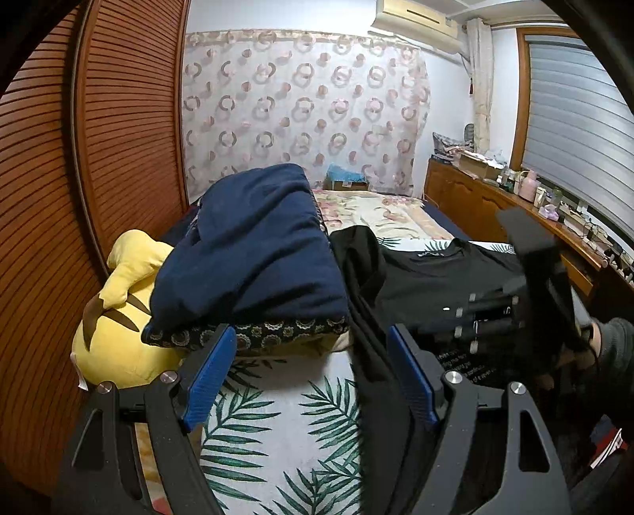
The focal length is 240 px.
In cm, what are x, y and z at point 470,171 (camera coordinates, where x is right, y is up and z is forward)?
(127.6, 75.9, 156.0)

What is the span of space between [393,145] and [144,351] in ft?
7.509

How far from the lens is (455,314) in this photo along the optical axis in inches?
8.43

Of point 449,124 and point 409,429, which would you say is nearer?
point 409,429

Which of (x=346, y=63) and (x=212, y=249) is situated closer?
(x=212, y=249)

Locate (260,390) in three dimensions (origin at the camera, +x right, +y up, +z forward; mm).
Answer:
(-44, -109, 191)

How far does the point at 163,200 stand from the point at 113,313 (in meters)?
0.745

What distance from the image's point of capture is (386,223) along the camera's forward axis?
117.2cm

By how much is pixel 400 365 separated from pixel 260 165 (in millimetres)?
2124

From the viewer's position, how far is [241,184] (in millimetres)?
309

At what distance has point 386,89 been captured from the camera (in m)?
1.662

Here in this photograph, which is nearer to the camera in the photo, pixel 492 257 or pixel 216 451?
pixel 216 451

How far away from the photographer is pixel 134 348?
0.310 m

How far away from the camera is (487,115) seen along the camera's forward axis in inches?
58.51

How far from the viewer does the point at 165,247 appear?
1.557 feet

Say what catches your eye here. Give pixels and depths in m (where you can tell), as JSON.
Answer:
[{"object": "black t-shirt", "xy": [427, 285], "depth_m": 0.316}, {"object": "folded navy garment", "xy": [257, 254], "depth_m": 0.197}, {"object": "palm-leaf bed sheet", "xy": [269, 416], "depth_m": 0.171}, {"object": "yellow plush toy", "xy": [119, 317], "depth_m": 0.323}, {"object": "wooden dresser", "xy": [495, 210]}]

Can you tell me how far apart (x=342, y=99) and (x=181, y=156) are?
4.715 ft

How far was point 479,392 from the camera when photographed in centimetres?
6.3
